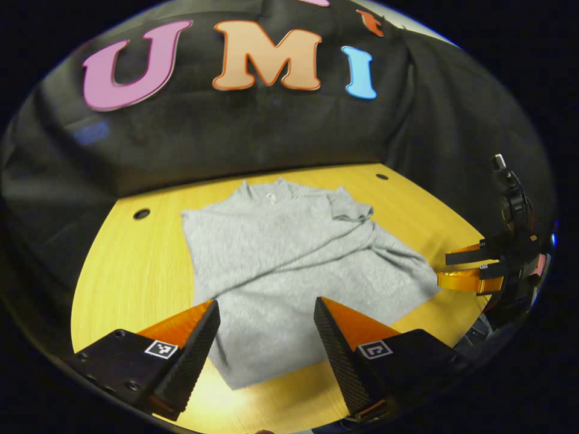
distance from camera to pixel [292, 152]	58.7 cm
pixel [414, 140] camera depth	66.2 cm
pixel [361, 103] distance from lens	53.0 cm
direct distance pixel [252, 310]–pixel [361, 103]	73.1 cm
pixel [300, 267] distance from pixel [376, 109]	67.4 cm
